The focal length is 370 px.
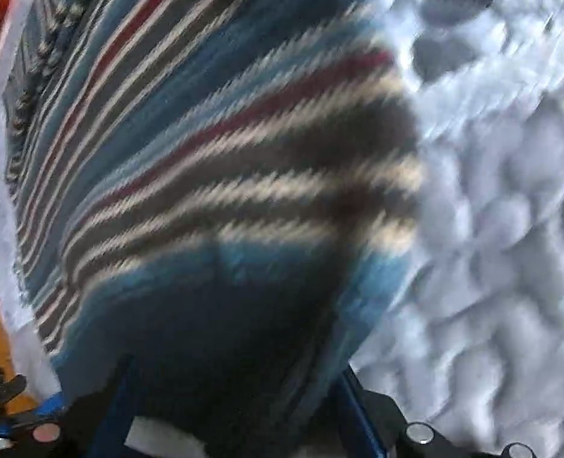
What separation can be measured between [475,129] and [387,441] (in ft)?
0.337

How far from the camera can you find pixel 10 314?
644mm

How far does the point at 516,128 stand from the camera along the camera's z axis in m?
0.106

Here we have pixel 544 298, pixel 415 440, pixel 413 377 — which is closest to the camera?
pixel 415 440

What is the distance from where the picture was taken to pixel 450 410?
4.79 inches

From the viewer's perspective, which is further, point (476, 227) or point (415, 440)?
point (476, 227)

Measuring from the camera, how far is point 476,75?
11.2 centimetres

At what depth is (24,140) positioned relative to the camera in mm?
407

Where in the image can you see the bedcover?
(562, 215)

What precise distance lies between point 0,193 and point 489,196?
0.816 metres

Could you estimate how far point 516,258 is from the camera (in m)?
0.107

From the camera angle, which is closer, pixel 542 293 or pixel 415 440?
pixel 415 440

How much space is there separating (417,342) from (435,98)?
8.9 centimetres

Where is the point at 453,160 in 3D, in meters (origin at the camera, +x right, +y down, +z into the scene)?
(0.059, -0.024, 0.117)

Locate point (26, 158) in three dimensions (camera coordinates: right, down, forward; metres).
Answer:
(-0.328, -0.103, 0.399)

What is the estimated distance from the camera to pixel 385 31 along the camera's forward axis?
119 mm

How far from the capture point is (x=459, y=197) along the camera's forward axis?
11.7 centimetres

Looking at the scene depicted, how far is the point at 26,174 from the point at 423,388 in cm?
49.0
